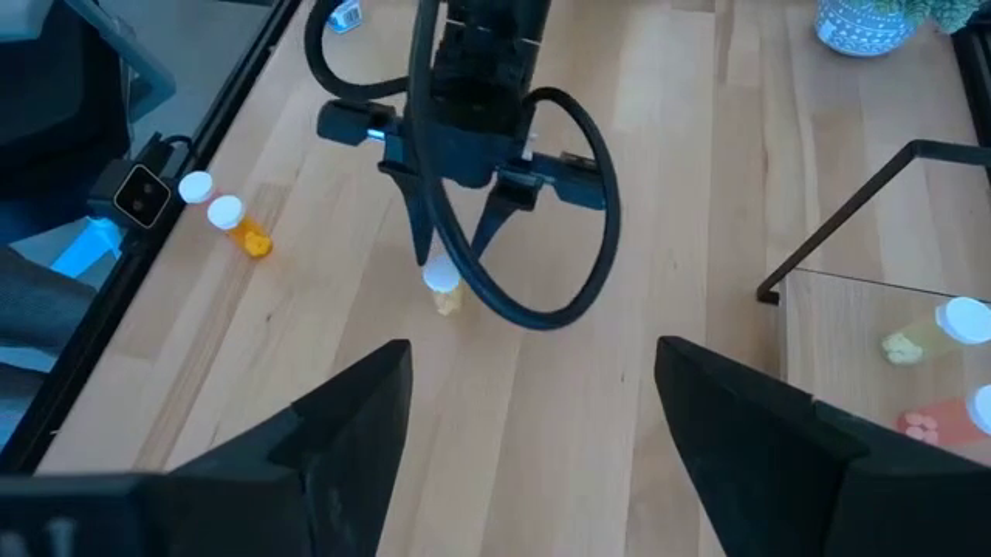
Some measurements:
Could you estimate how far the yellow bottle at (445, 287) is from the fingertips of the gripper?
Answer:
0.255 m
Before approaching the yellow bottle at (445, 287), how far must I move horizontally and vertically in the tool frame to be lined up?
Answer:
0.046 m left / 0.078 m down
